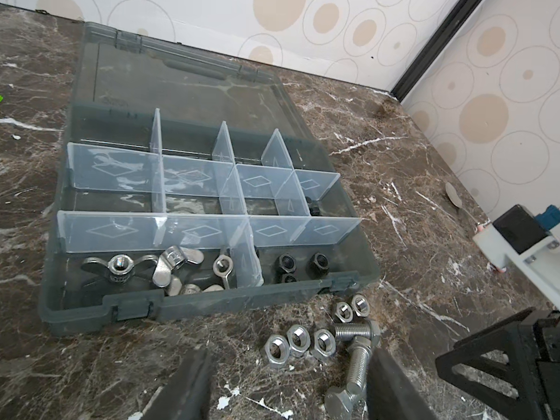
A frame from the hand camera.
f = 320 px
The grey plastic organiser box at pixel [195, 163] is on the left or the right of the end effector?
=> From what I can see, left.
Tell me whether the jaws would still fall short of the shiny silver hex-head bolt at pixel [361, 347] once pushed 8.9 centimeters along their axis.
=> yes
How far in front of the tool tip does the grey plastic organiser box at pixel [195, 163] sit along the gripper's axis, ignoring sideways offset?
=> Approximately 23.0 centimeters.
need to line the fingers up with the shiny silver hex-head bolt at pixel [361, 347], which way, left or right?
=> Going by the photo, right.
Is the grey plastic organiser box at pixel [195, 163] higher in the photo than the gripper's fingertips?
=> Yes.
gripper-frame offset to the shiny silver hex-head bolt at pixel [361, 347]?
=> In the end effector's own frame, reaching the shiny silver hex-head bolt at pixel [361, 347] takes a move of 7.5 centimeters to the right, 18.2 centimeters down and 15.1 centimeters forward.
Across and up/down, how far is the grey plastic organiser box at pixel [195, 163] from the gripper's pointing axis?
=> Go 8.8 centimeters to the left and 3.2 centimeters down.
